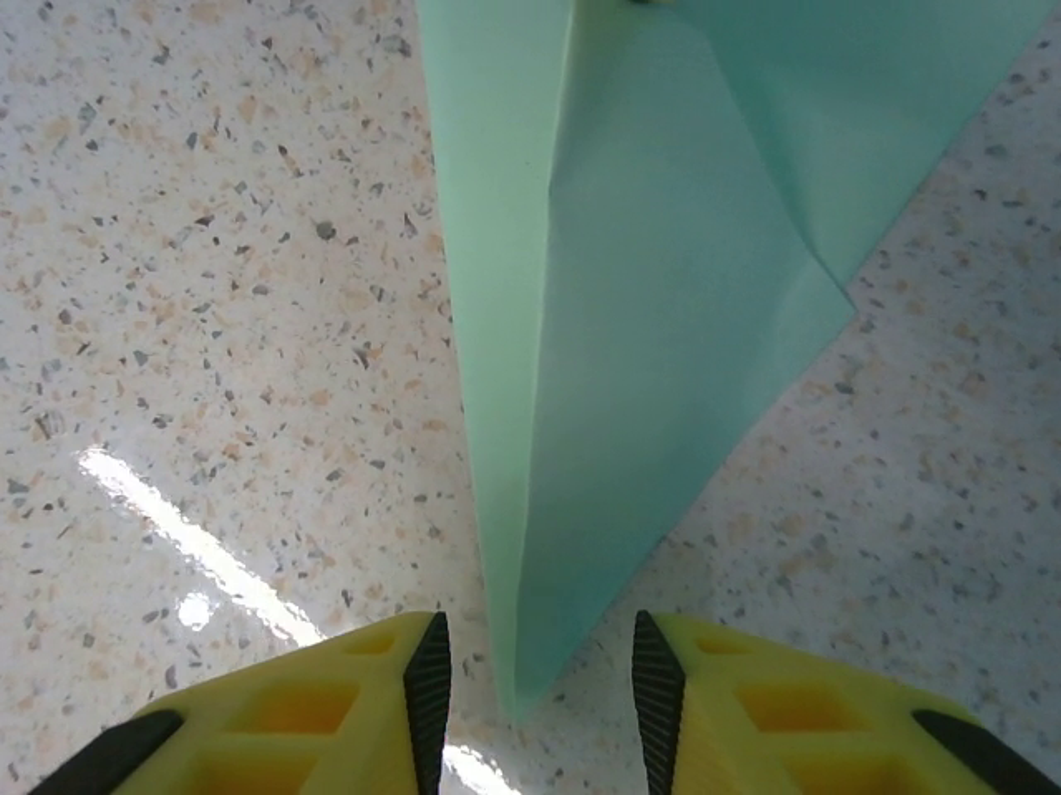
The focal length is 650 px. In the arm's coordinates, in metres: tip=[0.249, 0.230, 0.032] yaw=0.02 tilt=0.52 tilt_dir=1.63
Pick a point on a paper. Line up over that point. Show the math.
Paper: pixel (668, 178)
Spot straight below the gripper: (544, 604)
Offset right in the image ≈ 0.023 m
Offset up in the image ≈ 0.077 m
Image right, in the arm's axes = (cos(yaw), sin(yaw)) = (cos(0.02), sin(0.02)) = (1.000, 0.020)
Image up, in the arm's axes = (-sin(yaw), cos(yaw)) = (-0.020, 1.000)
Move = offset right × image right + offset up × image up = 0.023 × (1.000, 0.020) + 0.077 × (-0.020, 1.000) = (0.021, 0.077) m
Target = tip + move = (0.249, 0.230) + (0.021, 0.077) = (0.270, 0.307) m
Length of the move = √(0.021² + 0.077²) = 0.080 m
Lined up to begin with (within 0.02 m)? 0.080 ≥ 0.02, so no
